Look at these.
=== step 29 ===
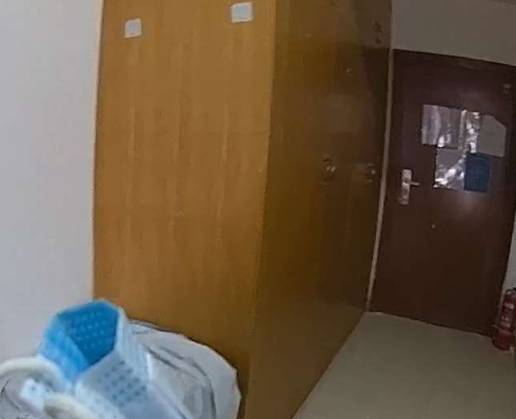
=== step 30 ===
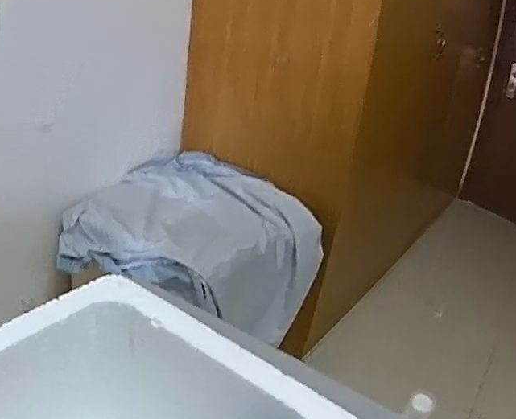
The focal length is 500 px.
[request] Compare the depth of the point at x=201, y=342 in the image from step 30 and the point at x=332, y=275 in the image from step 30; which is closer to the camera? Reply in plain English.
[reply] The point at x=201, y=342 in the image from step 30, by the look of it.
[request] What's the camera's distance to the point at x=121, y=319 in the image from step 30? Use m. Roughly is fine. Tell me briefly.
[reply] Somewhere near 0.3 metres.
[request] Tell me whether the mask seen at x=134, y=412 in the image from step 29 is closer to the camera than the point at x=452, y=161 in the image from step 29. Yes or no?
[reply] yes
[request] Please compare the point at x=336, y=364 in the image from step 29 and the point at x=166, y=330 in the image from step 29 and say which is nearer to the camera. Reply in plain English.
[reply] The point at x=166, y=330 in the image from step 29, I think.
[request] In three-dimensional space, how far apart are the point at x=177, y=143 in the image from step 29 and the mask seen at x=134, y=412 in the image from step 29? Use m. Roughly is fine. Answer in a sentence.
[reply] The distance is about 1.4 metres.
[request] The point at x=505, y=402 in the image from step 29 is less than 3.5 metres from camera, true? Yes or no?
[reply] yes
